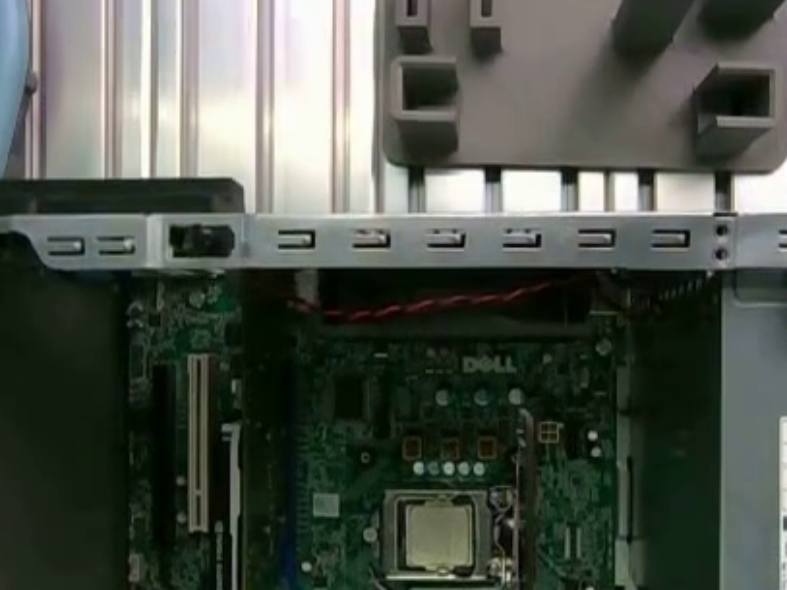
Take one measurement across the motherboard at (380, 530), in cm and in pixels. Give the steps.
Actual span ≈ 24.2 cm
Opposite edges: (129, 526), (614, 534)
Apparent span = √((614 − 129)² + (534 − 526)²) = 485 px
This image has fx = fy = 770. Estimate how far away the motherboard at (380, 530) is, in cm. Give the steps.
Distance from the camera = focal length × actual span / apparent span = 770 × 24.2 / 485 = 38.4 cm
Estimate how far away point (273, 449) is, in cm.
34.1
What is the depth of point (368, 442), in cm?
38.1
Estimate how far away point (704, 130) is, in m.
0.366
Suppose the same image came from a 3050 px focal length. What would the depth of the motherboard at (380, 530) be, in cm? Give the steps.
Distance from the camera = focal length × actual span / apparent span = 3050 × 24.2 / 485 = 152.2 cm
